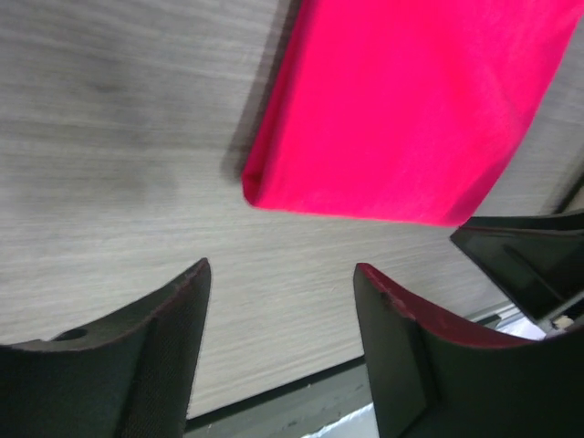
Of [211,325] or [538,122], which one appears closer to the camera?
[211,325]

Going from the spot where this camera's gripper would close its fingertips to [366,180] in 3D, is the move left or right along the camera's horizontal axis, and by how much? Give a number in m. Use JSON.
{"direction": "right", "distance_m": 0.047}

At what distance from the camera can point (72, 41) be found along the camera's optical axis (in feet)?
0.39

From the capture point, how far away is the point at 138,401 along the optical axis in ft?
0.23

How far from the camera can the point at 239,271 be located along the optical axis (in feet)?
0.72

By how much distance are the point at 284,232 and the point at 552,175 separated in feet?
1.15

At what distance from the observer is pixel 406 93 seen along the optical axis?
0.633ft

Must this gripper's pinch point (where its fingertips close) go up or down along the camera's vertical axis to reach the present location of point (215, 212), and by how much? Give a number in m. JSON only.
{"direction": "up", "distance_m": 0.023}

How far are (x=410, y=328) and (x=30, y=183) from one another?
0.463 ft

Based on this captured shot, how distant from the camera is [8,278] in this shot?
148 mm

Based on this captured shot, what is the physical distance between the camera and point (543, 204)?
17.01 inches

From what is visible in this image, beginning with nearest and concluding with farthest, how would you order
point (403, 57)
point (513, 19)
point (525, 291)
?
point (403, 57) → point (513, 19) → point (525, 291)

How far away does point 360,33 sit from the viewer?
16.2 centimetres

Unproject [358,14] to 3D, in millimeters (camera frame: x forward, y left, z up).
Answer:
(156, -29, 91)

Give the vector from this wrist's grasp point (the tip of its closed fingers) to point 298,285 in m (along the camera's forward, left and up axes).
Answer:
(0.110, -0.008, -0.028)

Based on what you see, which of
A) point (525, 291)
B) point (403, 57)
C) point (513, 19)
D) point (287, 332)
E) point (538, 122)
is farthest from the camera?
point (538, 122)

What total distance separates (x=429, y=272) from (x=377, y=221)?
0.14 m

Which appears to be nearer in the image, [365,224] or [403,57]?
[403,57]

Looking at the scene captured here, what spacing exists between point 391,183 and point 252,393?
0.711ft

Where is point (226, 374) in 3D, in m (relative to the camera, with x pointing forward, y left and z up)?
(0.273, 0.051, -0.118)

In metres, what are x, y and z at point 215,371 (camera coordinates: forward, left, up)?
(0.264, 0.057, -0.111)

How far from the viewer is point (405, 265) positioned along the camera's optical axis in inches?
12.99

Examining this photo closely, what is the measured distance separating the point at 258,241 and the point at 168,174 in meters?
0.07

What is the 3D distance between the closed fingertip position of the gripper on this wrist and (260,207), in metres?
0.04

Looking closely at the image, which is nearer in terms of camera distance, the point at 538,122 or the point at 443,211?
the point at 443,211

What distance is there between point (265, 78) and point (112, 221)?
0.306 ft

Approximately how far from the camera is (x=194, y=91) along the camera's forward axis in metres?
0.15
